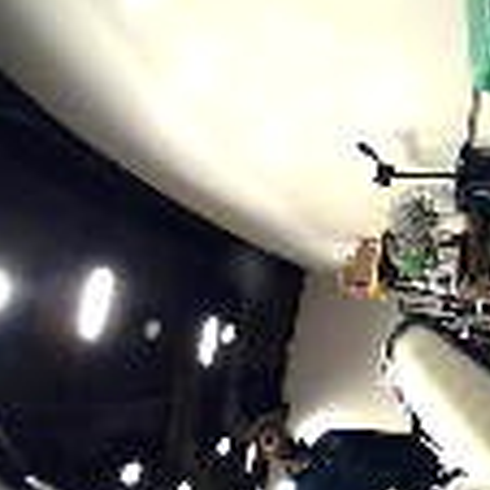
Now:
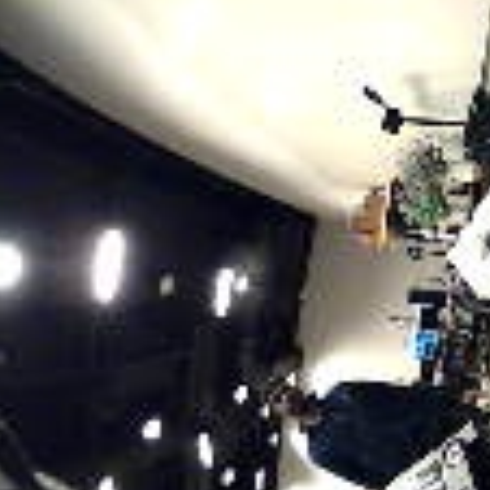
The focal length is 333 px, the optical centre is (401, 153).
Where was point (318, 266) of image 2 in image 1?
[307, 319]
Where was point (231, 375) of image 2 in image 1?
[215, 425]
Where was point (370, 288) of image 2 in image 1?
[359, 343]
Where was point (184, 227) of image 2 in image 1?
[172, 269]
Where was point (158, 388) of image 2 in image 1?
[141, 430]
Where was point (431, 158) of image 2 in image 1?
[422, 210]
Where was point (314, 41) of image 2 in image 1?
[313, 95]
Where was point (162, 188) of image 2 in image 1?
[152, 230]
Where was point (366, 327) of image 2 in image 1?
[354, 381]
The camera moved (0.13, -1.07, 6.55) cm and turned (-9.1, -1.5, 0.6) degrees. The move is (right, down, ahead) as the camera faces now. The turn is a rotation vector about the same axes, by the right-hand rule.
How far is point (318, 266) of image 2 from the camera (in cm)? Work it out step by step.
Match in image 1: (307, 319)
Lens distortion: too large to triangulate
Estimated depth ≈ 697.7 cm
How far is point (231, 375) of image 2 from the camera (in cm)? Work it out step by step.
Match in image 1: (215, 425)
Lens distortion: too large to triangulate
Estimated depth ≈ 467.8 cm
